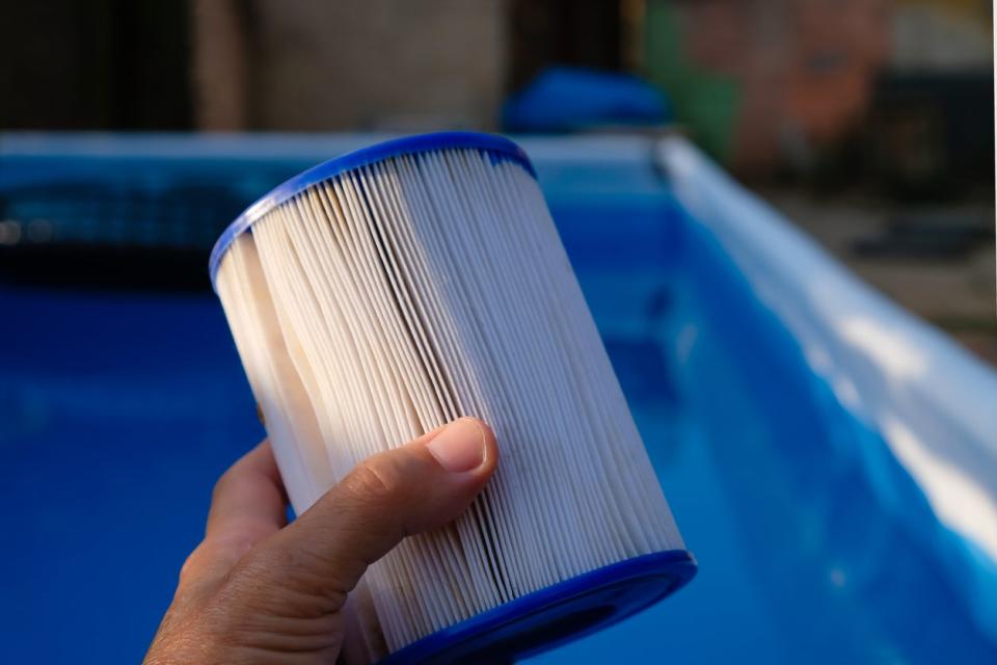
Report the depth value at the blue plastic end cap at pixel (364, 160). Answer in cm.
46.8cm.
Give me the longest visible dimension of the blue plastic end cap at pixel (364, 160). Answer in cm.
10.0cm.
